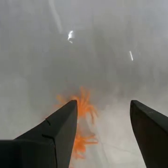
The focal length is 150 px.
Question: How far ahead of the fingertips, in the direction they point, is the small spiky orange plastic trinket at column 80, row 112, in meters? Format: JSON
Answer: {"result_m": 0.012}

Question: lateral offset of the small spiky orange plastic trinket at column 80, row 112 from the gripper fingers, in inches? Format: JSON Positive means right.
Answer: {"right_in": -0.8}

